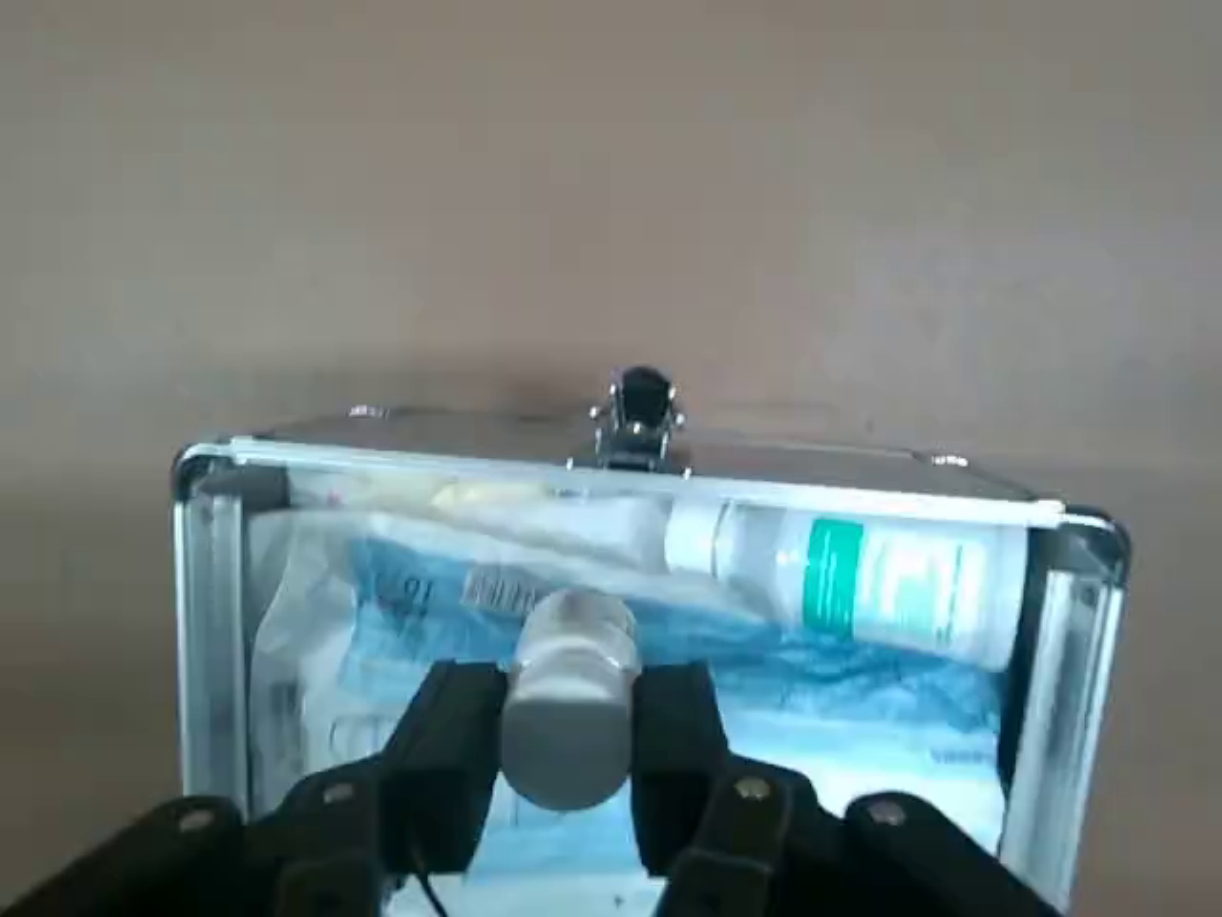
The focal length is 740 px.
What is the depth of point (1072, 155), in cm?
27.8
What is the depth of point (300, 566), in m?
0.222
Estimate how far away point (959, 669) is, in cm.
20.7
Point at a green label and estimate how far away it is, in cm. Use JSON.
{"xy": [860, 575], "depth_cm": 20.3}
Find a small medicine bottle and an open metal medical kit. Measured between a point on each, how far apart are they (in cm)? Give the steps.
Small medicine bottle: pixel (568, 669), depth ≈ 13.0 cm
Open metal medical kit: pixel (205, 575), depth ≈ 21.0 cm
Gap across the image ≈ 10.9 cm
Depth gap = 21.0 − 13.0 = 8.0 cm
Distance = √(gap across the image² + depth gap²) = √(10.9² + 8.0²) = 13.5 cm
